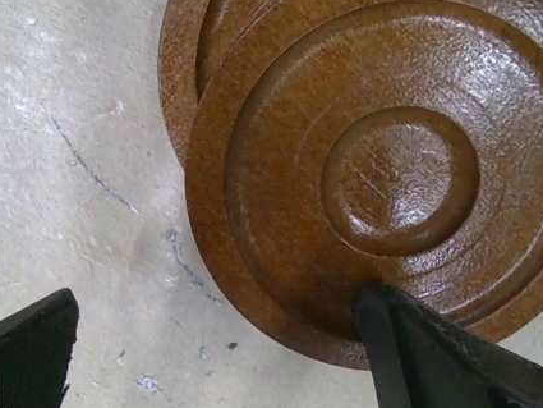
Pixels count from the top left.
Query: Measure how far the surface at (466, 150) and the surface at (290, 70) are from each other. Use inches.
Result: 1.9 inches.
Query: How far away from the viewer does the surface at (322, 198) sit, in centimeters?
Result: 14.4 centimeters.
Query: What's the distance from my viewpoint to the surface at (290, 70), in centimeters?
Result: 13.3 centimeters.
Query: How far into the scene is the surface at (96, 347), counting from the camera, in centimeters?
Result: 18.1 centimeters.
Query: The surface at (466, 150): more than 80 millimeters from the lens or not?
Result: Yes.
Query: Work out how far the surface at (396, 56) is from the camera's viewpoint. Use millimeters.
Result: 132 millimeters.
